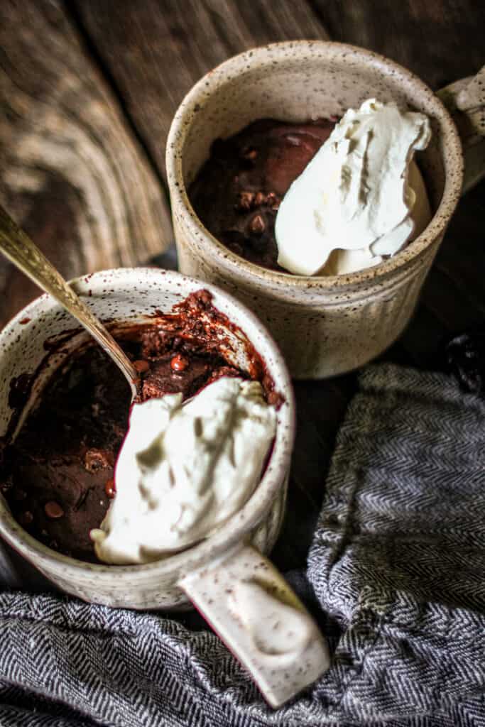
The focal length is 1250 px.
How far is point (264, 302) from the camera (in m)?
0.400
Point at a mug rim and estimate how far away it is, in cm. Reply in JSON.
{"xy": [290, 277], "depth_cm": 38.4}
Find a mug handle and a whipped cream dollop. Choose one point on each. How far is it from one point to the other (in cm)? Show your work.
Mug handle: at (260, 622), depth ~ 34.5 cm
Whipped cream dollop: at (184, 468), depth ~ 36.2 cm
Offset in the image plane ~ 4.6 cm
Depth offset = 36.2 - 34.5 = 1.7 cm
Distance = sqrt(offset in the image plane**2 + depth offset**2) = sqrt(4.6**2 + 1.7**2) = 4.9 cm
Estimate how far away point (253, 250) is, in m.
0.423
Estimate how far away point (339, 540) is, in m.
0.424
